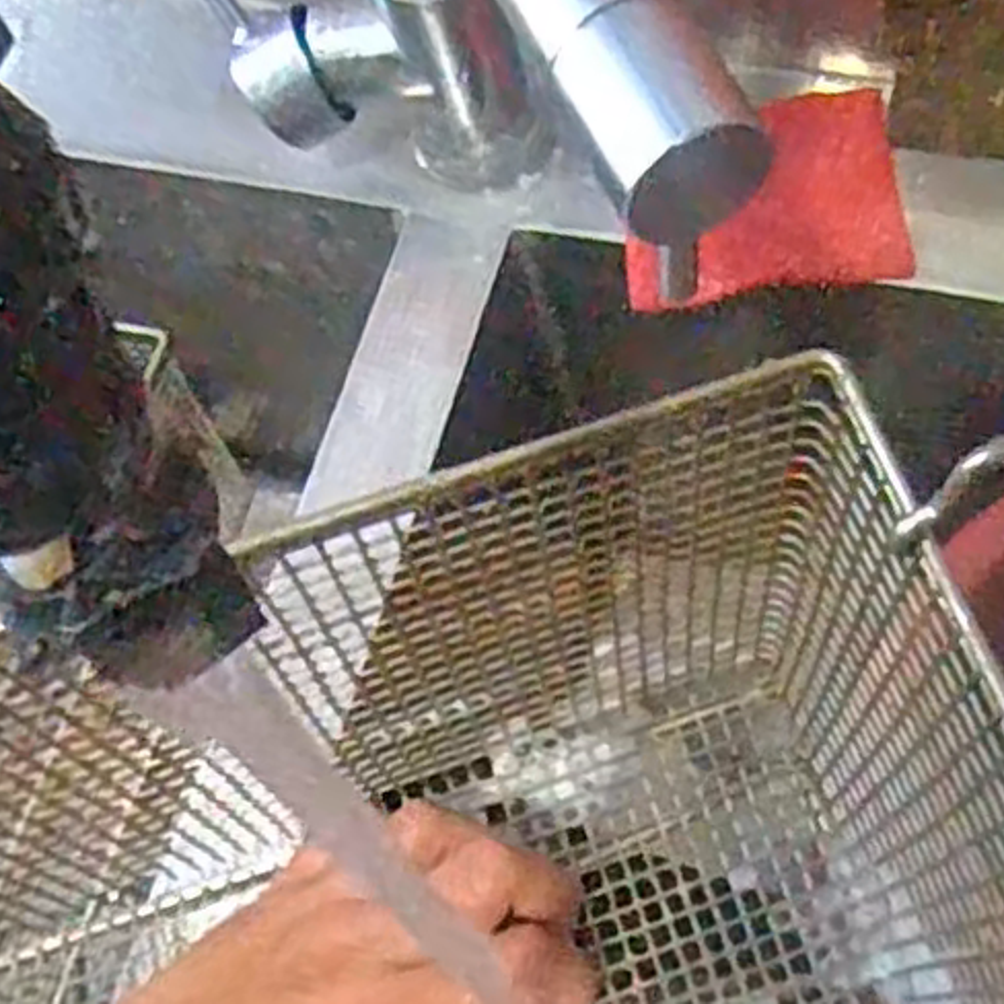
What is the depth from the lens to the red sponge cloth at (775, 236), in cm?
44.7
